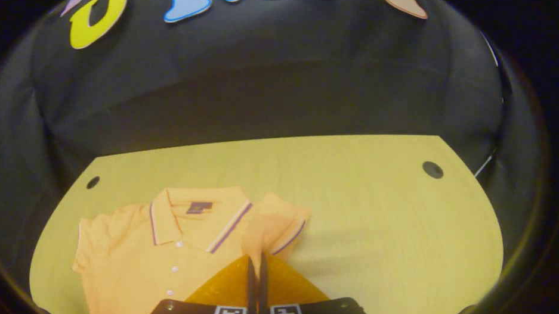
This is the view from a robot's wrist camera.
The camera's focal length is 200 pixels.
<question>Hey, which is nearer the camera, point (x=126, y=71) or the wooden table seen at (x=380, y=221)?</question>
<answer>wooden table seen at (x=380, y=221)</answer>
<question>Out of the orange polo shirt seen at (x=141, y=263) and point (x=159, y=224), which one is the farther away?</question>
<answer>point (x=159, y=224)</answer>
<question>Distance, point (x=126, y=71) to the wooden table seen at (x=380, y=221)? [millimetres] Just the number.</question>
<answer>643</answer>
